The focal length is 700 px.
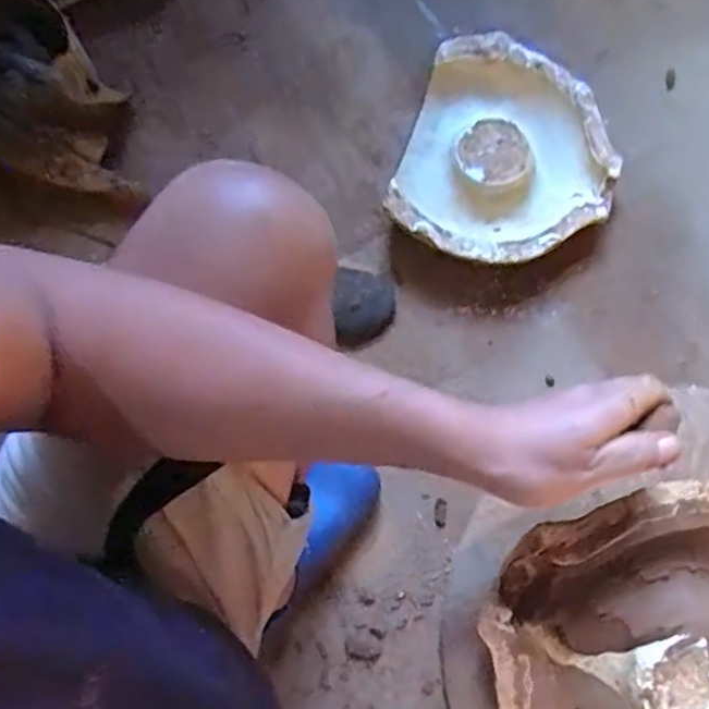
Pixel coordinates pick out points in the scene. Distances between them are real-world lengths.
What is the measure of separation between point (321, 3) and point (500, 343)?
0.576 meters

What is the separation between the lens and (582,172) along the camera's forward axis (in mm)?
902

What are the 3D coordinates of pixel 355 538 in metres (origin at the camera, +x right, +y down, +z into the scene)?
(0.004, 0.222, 0.814)

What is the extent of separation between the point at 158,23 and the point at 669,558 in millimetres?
1018

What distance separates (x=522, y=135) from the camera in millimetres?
905

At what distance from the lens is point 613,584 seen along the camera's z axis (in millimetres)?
467

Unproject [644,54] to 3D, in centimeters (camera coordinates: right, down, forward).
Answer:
(41.4, -41.3, 102.4)

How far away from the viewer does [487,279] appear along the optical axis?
0.908m

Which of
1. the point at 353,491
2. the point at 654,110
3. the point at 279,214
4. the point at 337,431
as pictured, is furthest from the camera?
the point at 654,110

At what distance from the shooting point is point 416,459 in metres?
0.401

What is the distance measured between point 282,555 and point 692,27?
3.089ft

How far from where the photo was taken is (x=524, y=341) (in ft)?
2.882

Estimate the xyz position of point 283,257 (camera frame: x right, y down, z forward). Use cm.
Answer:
(-4.0, -5.6, 45.5)

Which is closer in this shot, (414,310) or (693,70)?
(414,310)

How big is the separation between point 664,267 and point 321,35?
59.0 centimetres

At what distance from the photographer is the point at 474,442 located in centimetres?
38.9

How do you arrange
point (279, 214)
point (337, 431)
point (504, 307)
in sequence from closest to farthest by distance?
1. point (337, 431)
2. point (279, 214)
3. point (504, 307)

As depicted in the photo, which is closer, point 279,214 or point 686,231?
point 279,214

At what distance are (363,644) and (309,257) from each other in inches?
19.81

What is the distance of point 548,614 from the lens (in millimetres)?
454

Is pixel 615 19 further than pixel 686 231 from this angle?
Yes

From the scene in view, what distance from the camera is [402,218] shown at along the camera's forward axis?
87.4cm

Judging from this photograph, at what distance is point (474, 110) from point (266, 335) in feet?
2.183
